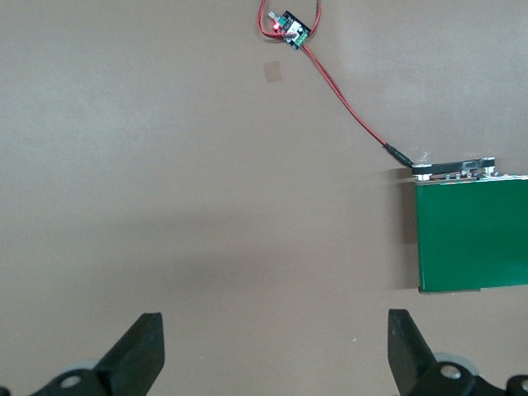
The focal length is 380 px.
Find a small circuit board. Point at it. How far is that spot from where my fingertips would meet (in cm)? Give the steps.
Where the fingertips would meet: pixel (278, 320), depth: about 16.4 cm
Small circuit board: pixel (286, 25), depth: about 55.3 cm
Ahead = object depth - fingertip depth = 55.3 - 16.4 = 38.9 cm
Right of the fingertips: about -1.2 cm
Down from the fingertips: about -28.2 cm
Distance = sqrt(ahead^2 + right^2 + down^2) = sqrt(38.9^2 + (-1.2)^2 + (-28.2)^2) = 48.1 cm
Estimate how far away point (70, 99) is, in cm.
58.5
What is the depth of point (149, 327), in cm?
13.8
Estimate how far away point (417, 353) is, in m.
0.116
